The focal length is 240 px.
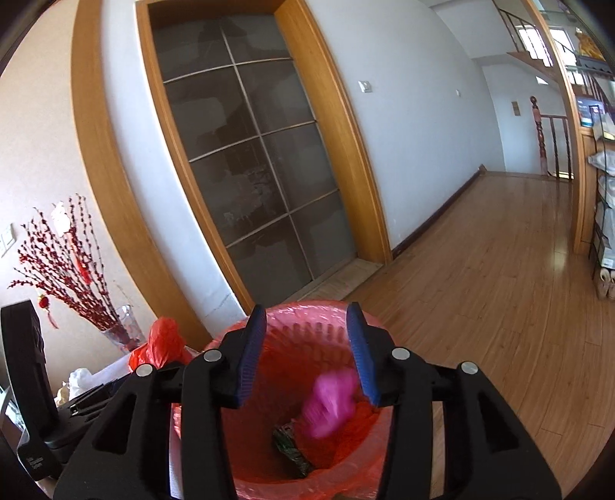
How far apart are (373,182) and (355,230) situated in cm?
40.7

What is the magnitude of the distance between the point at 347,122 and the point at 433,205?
115.3 cm

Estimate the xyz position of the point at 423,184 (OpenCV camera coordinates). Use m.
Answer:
(0.963, -0.541, 1.745)

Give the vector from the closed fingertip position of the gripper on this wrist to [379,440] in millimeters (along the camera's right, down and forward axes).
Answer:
(57, 118, 10)

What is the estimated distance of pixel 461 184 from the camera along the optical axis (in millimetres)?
2222

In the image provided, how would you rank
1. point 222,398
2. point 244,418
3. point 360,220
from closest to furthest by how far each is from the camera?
1. point 222,398
2. point 244,418
3. point 360,220

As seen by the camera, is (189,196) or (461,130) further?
(461,130)

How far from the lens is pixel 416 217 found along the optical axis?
173.6 cm

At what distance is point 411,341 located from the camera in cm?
96.1

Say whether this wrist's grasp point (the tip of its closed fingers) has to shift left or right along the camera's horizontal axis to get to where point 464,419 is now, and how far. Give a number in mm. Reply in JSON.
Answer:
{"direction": "right", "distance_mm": 42}

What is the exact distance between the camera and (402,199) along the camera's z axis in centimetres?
159.8

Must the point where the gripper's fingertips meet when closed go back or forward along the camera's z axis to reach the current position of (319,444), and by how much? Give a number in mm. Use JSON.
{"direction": "forward", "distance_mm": 172}

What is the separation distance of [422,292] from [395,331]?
327 mm

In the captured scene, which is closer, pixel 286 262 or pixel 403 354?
pixel 403 354

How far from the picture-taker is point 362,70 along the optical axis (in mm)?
1232

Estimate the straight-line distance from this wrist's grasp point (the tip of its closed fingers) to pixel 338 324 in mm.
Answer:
210

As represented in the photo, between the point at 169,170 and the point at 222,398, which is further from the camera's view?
the point at 169,170

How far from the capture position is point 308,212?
152.5 cm

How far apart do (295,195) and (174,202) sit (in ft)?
2.59

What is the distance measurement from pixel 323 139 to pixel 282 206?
0.55m

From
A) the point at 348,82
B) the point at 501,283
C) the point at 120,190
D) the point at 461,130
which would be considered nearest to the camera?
the point at 120,190

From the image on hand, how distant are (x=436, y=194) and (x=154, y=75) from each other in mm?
2209

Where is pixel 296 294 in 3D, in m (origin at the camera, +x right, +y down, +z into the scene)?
(-0.069, 0.297, 1.575)

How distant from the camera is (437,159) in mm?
1843

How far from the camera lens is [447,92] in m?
1.91

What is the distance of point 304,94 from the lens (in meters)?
1.34

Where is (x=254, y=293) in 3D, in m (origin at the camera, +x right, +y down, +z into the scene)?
(-0.319, 0.265, 1.404)
